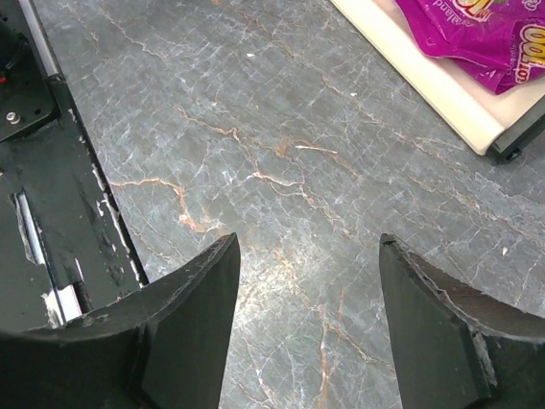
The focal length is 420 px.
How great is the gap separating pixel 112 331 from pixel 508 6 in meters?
0.311

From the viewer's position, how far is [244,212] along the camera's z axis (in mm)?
319

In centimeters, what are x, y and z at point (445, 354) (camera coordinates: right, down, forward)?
(3.2, 2.8, 7.5)

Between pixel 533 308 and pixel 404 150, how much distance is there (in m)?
0.140

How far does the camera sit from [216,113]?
1.183ft

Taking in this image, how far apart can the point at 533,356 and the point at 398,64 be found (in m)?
0.316

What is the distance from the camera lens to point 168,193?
34.0 cm

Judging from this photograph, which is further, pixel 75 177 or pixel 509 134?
pixel 75 177

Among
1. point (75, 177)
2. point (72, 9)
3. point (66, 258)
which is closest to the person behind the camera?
point (66, 258)

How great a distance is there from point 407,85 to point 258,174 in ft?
0.466

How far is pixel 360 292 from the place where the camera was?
27.8cm

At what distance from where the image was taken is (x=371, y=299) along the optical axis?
0.274m

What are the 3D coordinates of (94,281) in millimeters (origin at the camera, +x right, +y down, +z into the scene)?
(-131, 57, 323)

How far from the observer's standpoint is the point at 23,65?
415 millimetres

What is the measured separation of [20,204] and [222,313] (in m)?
0.309

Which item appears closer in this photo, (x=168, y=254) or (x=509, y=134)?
(x=509, y=134)

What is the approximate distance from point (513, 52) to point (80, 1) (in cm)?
42.8

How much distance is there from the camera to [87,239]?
0.338 metres

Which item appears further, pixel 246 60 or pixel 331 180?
pixel 246 60

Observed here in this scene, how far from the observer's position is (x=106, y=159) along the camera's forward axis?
1.198 feet

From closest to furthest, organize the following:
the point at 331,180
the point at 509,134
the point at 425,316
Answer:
the point at 425,316 < the point at 509,134 < the point at 331,180

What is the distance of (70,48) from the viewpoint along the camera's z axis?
0.429m

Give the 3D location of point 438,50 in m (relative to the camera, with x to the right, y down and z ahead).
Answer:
(0.121, -0.112, 0.289)
